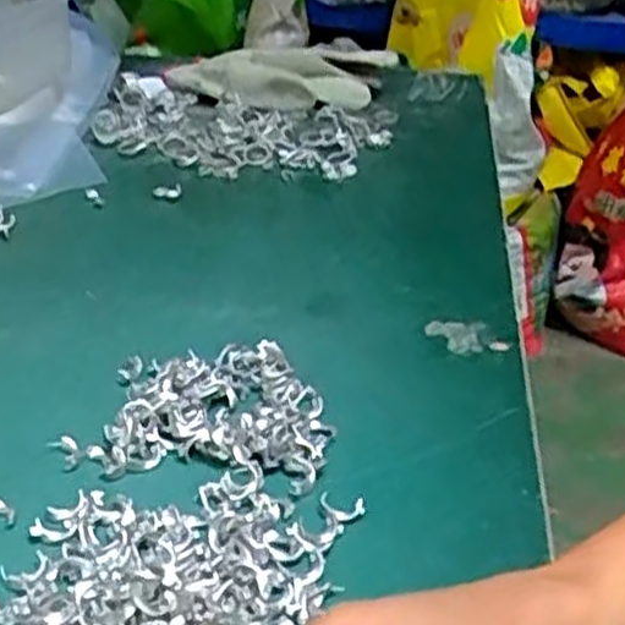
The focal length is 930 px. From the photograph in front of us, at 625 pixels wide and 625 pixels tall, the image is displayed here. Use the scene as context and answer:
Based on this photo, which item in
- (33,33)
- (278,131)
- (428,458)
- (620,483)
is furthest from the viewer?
(620,483)

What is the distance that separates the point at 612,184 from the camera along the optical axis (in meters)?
1.760

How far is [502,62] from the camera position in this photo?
165.0 centimetres

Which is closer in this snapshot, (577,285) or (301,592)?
(301,592)

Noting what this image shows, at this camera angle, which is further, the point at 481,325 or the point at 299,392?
the point at 481,325

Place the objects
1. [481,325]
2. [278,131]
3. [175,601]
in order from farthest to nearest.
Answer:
[278,131]
[481,325]
[175,601]

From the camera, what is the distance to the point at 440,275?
594 mm

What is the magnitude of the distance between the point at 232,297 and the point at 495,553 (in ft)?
0.769

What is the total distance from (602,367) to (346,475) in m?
1.505

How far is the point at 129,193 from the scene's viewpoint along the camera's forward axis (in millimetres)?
683

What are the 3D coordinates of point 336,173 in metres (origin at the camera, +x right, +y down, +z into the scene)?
(0.018, -0.107, 0.724)

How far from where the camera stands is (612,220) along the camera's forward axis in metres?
1.802

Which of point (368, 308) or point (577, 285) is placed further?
point (577, 285)

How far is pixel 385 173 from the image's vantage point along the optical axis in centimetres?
73.0

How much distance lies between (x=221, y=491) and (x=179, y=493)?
2.0 centimetres

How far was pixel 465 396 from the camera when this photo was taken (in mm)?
490

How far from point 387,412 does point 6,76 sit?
1.508ft

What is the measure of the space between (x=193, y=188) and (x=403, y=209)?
15.4cm

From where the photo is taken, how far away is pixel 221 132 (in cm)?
76.2

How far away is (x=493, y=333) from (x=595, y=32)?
154.4cm

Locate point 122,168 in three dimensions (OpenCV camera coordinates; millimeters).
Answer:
(-151, -115, 738)

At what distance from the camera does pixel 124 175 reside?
712 mm

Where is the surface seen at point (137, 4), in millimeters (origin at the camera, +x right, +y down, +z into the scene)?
(-327, -576, 1749)
